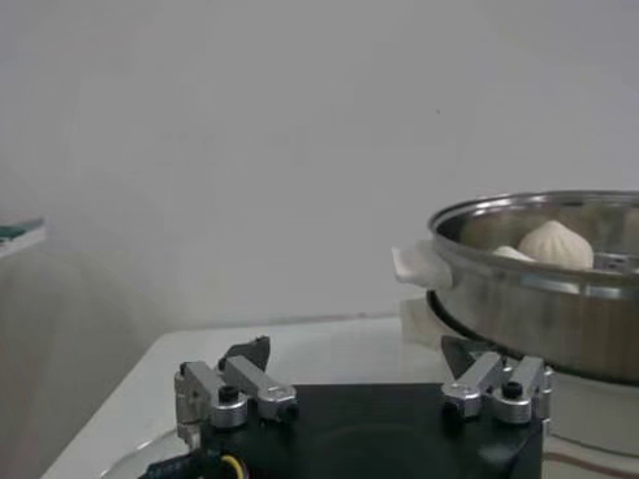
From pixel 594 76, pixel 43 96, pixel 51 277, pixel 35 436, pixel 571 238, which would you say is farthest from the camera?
pixel 35 436

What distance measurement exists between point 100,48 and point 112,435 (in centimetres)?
54.5

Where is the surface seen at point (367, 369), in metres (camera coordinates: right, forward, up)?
(0.066, 0.581, -0.176)

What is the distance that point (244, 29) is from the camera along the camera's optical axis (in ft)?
2.085

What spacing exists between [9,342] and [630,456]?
93.9cm

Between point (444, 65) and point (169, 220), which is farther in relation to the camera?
point (169, 220)

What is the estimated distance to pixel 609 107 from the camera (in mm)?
638

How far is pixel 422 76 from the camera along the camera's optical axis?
637 mm

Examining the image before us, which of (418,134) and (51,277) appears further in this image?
(51,277)

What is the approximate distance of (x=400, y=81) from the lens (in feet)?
2.103

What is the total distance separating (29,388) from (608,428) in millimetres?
938

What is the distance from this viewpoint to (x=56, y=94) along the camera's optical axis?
67.6cm

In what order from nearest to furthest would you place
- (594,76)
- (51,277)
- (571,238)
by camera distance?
(571,238) < (594,76) < (51,277)

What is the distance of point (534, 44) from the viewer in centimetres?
62.0

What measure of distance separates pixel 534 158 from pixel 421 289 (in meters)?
0.273

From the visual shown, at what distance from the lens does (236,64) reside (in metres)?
0.649

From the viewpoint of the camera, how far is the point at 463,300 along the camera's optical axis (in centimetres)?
33.3

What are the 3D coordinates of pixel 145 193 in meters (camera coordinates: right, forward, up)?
(-0.285, 0.710, 0.075)

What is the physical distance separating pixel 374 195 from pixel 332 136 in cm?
11.4

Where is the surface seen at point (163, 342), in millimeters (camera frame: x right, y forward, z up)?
(-264, 731, -175)

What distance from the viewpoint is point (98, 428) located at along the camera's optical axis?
525 millimetres

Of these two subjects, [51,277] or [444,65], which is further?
[51,277]

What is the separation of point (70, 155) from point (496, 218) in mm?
649
